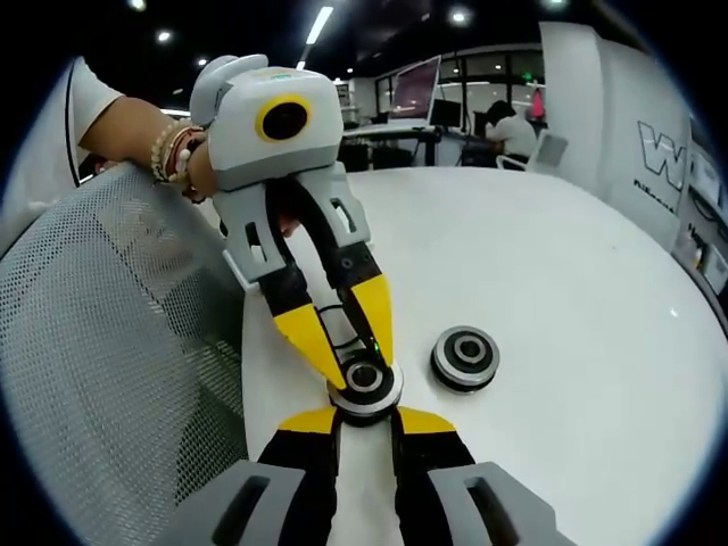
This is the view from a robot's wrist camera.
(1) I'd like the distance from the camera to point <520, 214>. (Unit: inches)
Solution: Maybe 13.6in.
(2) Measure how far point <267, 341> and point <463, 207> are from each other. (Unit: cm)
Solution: I'd say 34.2cm.
